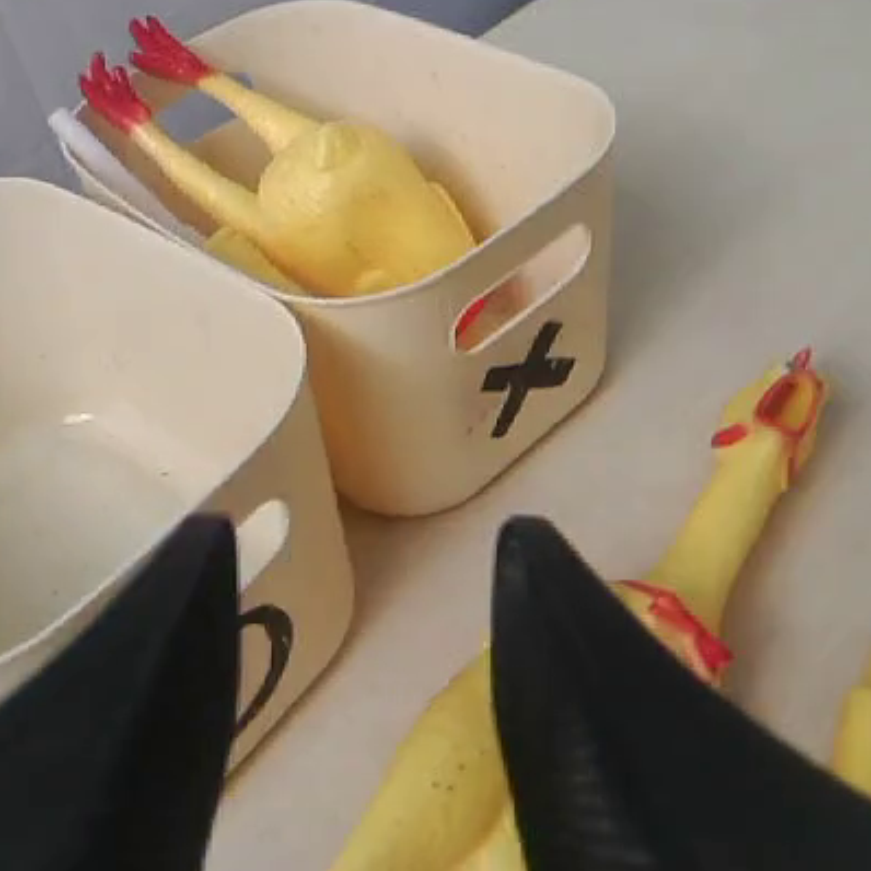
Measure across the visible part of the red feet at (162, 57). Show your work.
Physical size ≈ 4.2 cm
Endpoints: (129, 27), (192, 84)
Size in the image = √((192 - 129)² + (84 - 27)²) = 85 px
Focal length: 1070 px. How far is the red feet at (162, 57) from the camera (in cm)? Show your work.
Distance = focal length · physical size / size in the image = 1070 · 4.2 / 85 = 52.9 cm
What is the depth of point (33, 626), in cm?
46.8
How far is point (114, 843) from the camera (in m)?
0.077
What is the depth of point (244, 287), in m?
0.397
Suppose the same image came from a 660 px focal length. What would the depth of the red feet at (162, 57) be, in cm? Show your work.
Distance = focal length · physical size / size in the image = 660 · 4.2 / 85 = 32.6 cm
